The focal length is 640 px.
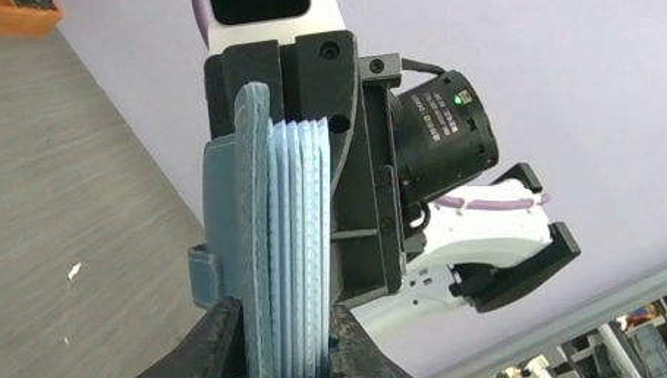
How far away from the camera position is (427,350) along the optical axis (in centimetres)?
94.5

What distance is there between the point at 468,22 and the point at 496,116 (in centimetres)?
12.4

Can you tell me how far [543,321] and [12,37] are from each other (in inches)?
31.96

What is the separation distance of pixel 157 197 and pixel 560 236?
56.3 cm

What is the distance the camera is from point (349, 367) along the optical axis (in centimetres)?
9.6

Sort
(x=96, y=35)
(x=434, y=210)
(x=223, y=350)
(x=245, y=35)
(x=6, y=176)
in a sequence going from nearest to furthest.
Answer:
(x=223, y=350) < (x=245, y=35) < (x=434, y=210) < (x=6, y=176) < (x=96, y=35)

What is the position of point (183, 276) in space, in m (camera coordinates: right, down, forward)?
(-0.201, 0.117, 0.832)

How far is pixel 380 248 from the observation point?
240mm

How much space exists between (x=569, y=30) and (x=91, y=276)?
637 millimetres

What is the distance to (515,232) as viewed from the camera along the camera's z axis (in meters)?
0.499

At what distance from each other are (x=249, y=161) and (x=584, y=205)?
813mm

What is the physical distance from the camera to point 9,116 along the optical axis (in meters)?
0.722

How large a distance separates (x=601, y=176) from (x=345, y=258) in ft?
2.263

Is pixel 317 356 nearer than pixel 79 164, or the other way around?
pixel 317 356

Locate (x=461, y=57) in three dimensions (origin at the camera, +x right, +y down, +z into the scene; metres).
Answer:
(0.161, -0.166, 0.833)

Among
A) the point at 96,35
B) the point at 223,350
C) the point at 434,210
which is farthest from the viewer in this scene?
the point at 96,35

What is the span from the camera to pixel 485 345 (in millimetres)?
924

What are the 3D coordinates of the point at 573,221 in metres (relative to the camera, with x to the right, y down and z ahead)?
(0.315, 0.045, 0.855)

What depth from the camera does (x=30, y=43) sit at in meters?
0.835

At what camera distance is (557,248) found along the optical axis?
531mm

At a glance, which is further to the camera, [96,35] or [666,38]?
[96,35]

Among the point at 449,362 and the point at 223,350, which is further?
the point at 449,362

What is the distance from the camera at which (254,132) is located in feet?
0.365
